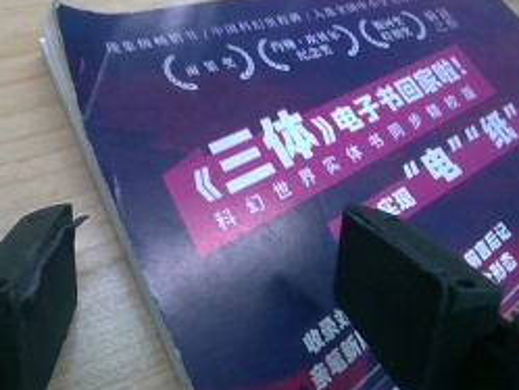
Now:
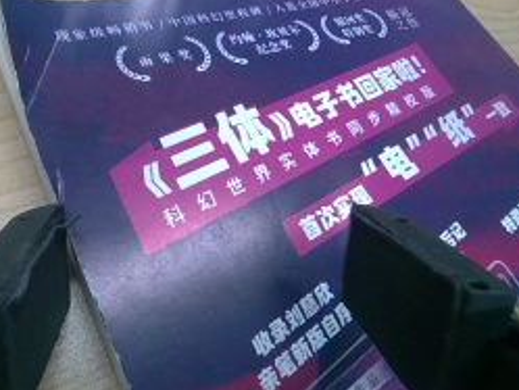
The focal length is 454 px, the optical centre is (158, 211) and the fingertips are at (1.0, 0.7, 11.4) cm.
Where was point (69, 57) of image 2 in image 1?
[121, 68]
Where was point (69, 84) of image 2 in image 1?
[122, 94]
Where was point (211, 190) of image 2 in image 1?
[259, 194]
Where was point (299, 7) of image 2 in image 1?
[337, 12]
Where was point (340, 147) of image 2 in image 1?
[382, 149]
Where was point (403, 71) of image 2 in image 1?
[443, 73]
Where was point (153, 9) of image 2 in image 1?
[196, 19]
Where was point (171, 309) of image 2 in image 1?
[226, 308]
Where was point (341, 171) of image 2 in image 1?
[384, 174]
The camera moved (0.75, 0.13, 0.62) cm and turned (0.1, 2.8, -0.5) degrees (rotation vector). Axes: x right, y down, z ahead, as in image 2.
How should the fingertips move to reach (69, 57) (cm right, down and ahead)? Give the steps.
In image 1: (121, 68)
Lens distortion: small
With the camera's turn undone = (121, 68) rotated by (-0.1, -2.8, 0.5) degrees = (100, 68)
Disparity in x = 100 − 69 = 31 px
Pixels from centre = 100 − 158 = -58 px
Depth = (focal length × move right − pixels from centre × move ahead) / disparity = (454 × 0.75 − (-58) × 0.62) / 31 = (340.5 − (-35.96)) / 31 = 376.46 / 31 = 12.1 cm
Right of the camera = (x − centre x) × depth / focal length = (69 − 158) × 12.1 / 454 = -2.4 cm
Down from the camera = (y − centre y) × depth / focal length = (57 − 211) × 12.1 / 454 = -4.1 cm
Offset = (right, down, depth) − fingertips = (-2.4, -4.1, 12.1) − (1.0, 0.7, 11.4) = (-3.4, -4.8, 0.7) cm
Between the fingers? no
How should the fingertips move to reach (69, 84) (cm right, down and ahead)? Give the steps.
In image 1: (122, 94)
Lens distortion: small
With the camera's turn undone = (122, 94) rotated by (-0.1, -2.8, 0.5) degrees = (101, 94)
Disparity in x = 101 − 69 = 32 px
Pixels from centre = 101 − 158 = -57 px
Depth = (focal length × move right − pixels from centre × move ahead) / disparity = (454 × 0.75 − (-57) × 0.62) / 32 = (340.5 − (-35.34)) / 32 = 375.84 / 32 = 11.7 cm
Right of the camera = (x − centre x) × depth / focal length = (69 − 158) × 11.7 / 454 = -2.3 cm
Down from the camera = (y − centre y) × depth / focal length = (84 − 211) × 11.7 / 454 = -3.3 cm
Offset = (right, down, depth) − fingertips = (-2.3, -3.3, 11.7) − (1.0, 0.7, 11.4) = (-3.3, -4.0, 0.3) cm
Between the fingers? no
